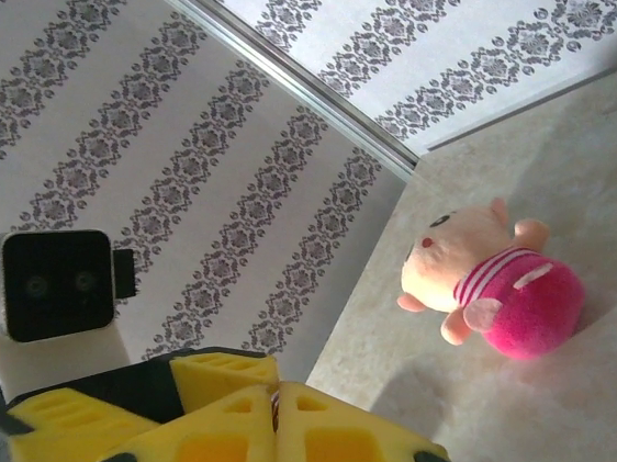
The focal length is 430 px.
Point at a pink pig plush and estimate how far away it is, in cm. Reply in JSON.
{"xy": [502, 291], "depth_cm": 34.1}
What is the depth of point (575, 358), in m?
0.332
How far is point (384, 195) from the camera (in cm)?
84.2
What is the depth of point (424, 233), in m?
0.450
